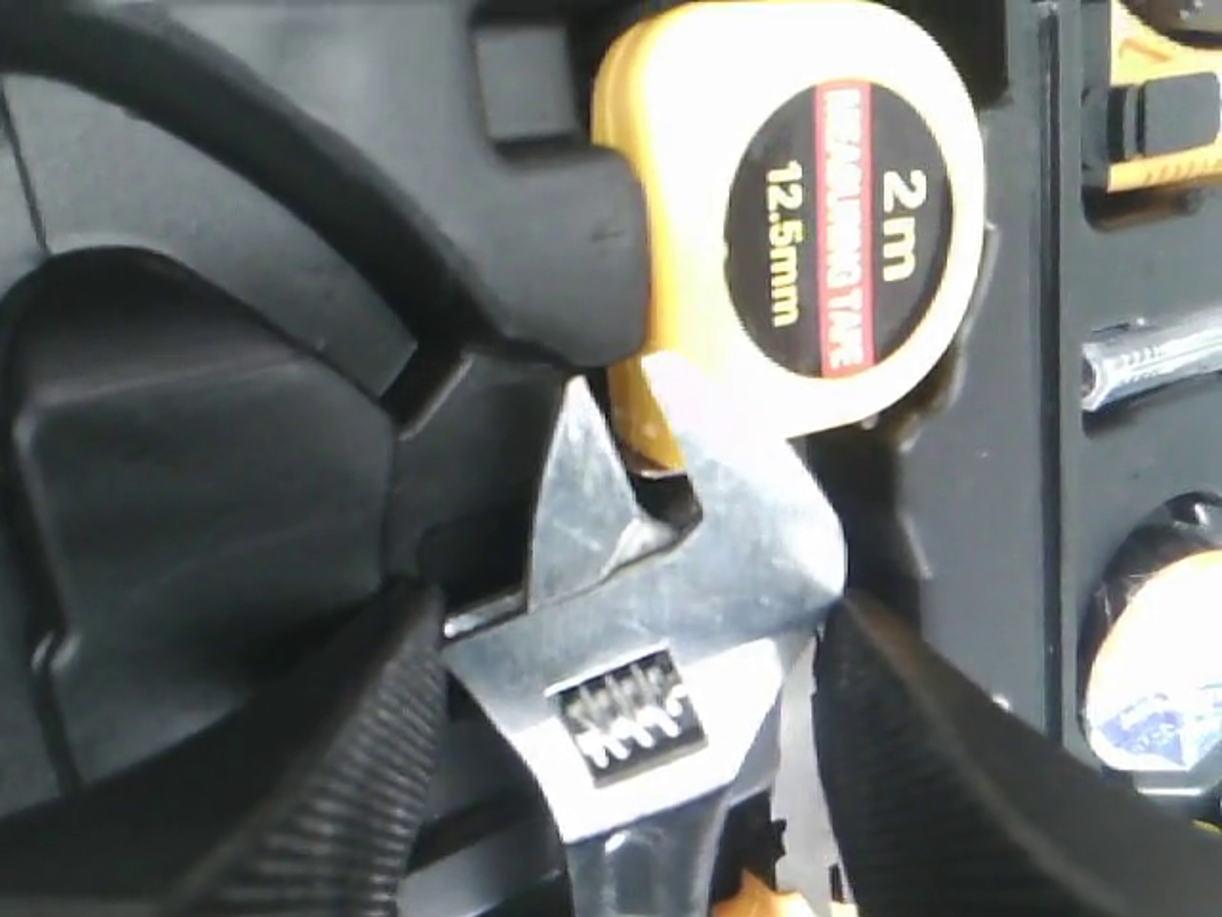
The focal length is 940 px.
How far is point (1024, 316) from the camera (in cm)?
16.2
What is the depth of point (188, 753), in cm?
7.5
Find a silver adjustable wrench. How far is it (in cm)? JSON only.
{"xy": [669, 575], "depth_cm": 11.8}
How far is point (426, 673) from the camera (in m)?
0.107
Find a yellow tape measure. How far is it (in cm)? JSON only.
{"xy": [802, 191], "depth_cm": 13.1}
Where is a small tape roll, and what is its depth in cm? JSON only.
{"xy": [1150, 673], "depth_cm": 19.4}
